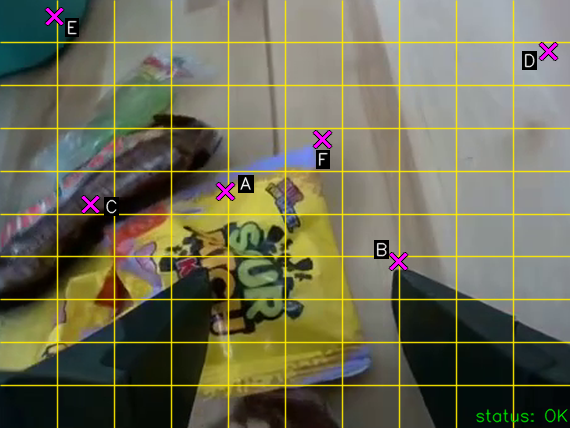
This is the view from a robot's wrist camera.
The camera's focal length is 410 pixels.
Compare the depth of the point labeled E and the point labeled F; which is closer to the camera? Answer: The point labeled F
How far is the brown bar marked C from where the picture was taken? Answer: 13.0cm
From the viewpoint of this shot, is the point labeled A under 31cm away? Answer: Yep
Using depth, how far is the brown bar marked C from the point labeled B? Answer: 9.9cm
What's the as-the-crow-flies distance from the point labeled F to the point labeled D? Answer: 7.6cm
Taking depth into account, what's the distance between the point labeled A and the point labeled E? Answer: 15.3cm
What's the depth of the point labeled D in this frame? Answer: 13.2cm
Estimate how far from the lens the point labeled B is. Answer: 11.7cm
